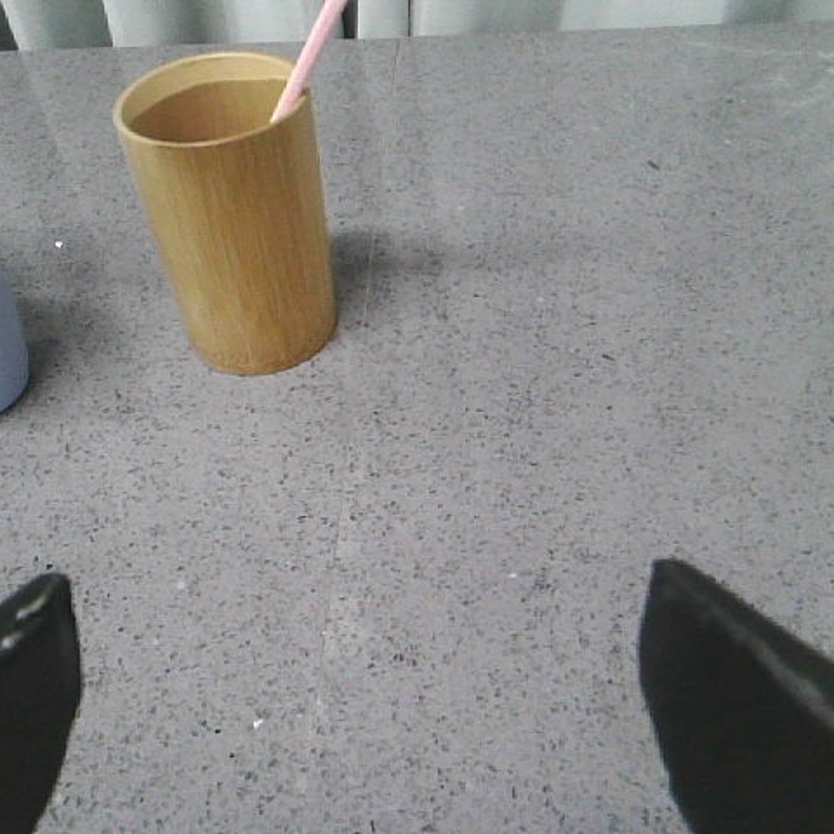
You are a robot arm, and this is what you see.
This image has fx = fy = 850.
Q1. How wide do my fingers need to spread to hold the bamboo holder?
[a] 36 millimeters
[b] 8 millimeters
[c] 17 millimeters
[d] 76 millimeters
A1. d

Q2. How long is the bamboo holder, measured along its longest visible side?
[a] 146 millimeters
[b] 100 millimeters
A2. a

